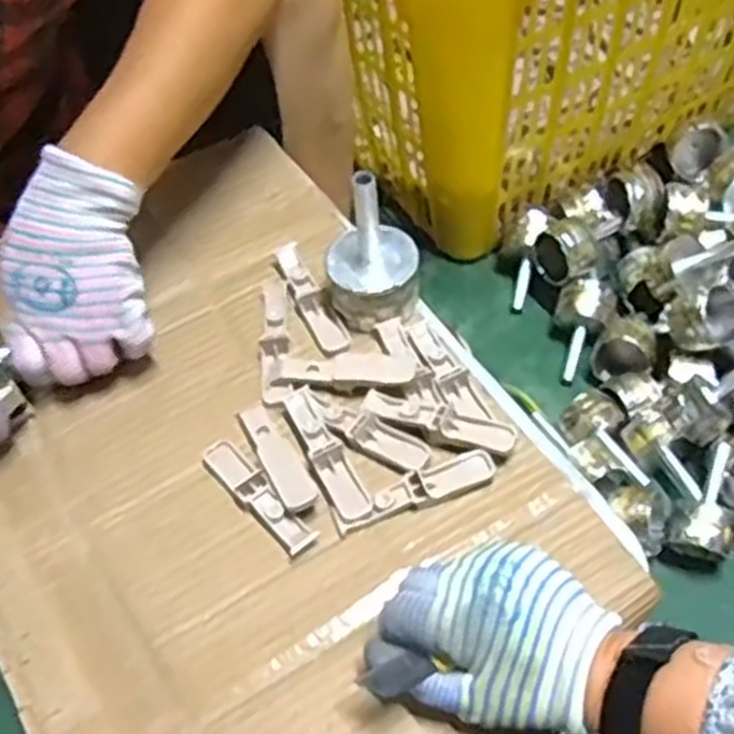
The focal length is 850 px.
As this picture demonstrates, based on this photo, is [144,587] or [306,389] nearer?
[144,587]

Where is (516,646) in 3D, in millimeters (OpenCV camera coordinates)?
(71, 134, 386)

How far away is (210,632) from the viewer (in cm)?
46.6

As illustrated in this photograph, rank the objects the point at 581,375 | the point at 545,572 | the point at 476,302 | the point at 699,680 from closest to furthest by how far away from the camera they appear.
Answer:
1. the point at 699,680
2. the point at 545,572
3. the point at 581,375
4. the point at 476,302

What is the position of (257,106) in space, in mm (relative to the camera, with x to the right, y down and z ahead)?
(-86, -204, 732)

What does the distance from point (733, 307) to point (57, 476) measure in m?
0.66

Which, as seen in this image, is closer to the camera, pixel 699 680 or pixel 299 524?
pixel 699 680

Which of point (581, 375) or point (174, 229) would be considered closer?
point (174, 229)

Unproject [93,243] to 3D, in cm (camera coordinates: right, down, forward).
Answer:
(-16.7, -7.1, 55.0)

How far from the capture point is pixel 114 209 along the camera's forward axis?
55.7 cm

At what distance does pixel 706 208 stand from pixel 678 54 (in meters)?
0.24

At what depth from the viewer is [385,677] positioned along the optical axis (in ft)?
1.28

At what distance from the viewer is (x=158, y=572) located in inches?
19.38

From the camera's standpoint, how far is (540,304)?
3.234ft

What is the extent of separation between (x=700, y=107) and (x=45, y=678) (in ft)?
3.25

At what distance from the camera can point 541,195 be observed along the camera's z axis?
1.00 m

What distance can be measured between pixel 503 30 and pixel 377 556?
52.1 centimetres

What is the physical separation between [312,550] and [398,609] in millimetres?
94

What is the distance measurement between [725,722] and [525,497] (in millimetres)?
192

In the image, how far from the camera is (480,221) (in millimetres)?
999

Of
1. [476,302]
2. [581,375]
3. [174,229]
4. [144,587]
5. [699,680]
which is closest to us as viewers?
[699,680]

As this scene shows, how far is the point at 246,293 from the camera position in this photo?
0.62 meters

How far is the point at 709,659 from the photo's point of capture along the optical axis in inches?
14.39
